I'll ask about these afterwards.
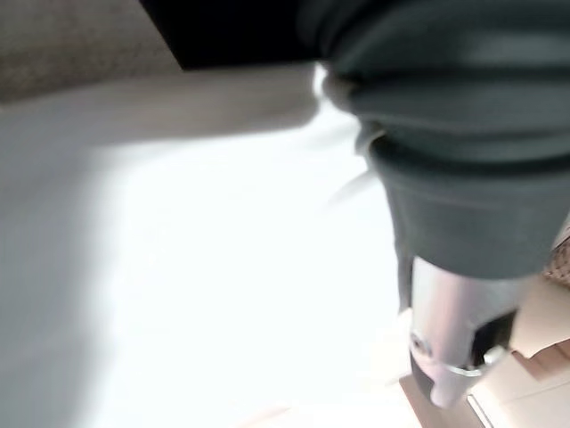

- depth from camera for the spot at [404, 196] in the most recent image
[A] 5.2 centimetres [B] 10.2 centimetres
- B
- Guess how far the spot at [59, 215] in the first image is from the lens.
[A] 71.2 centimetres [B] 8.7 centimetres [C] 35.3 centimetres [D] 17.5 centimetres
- B
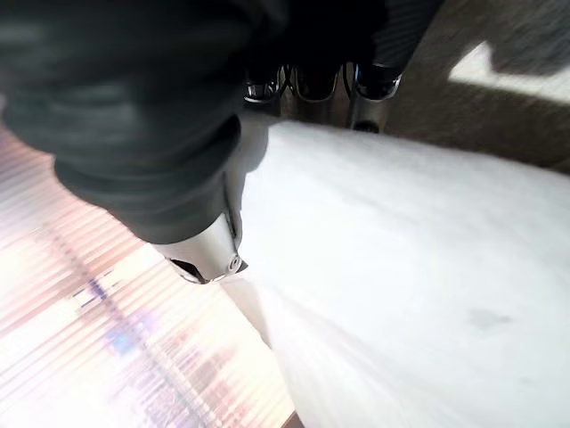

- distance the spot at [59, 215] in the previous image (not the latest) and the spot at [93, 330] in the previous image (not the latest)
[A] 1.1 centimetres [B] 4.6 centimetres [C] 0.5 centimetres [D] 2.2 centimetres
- B
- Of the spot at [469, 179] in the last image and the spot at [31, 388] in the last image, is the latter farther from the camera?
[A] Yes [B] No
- A
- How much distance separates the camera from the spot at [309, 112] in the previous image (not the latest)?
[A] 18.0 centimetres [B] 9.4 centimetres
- B
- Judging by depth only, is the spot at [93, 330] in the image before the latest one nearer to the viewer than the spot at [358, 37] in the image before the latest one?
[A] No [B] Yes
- A
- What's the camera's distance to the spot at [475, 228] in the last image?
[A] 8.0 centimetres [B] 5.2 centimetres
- A
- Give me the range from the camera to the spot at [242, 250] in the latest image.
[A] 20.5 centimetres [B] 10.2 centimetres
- B
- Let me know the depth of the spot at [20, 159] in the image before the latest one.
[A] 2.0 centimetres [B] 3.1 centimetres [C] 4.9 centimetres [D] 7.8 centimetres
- D
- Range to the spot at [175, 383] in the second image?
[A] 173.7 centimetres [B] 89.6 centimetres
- B
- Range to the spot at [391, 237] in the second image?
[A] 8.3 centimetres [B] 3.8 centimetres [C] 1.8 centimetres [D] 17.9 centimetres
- A
